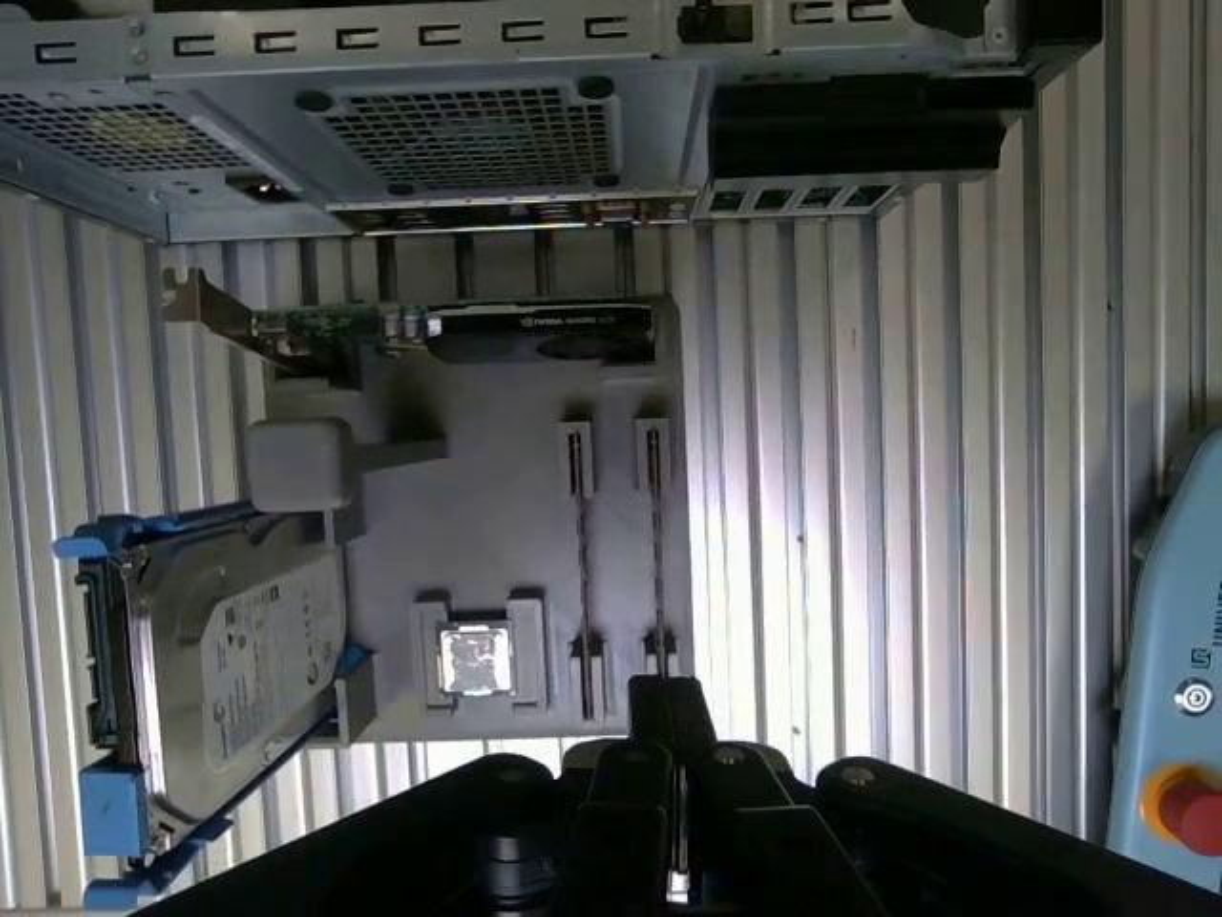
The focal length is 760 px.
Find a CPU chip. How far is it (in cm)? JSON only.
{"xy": [472, 660], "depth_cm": 36.5}
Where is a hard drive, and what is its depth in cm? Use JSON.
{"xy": [239, 660], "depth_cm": 27.8}
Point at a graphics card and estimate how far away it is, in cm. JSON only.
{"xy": [518, 325], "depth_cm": 29.1}
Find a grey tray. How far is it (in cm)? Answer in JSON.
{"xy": [499, 518], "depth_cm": 37.0}
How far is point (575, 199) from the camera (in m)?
0.312
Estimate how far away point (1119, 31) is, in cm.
35.4
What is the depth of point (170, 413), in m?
0.378
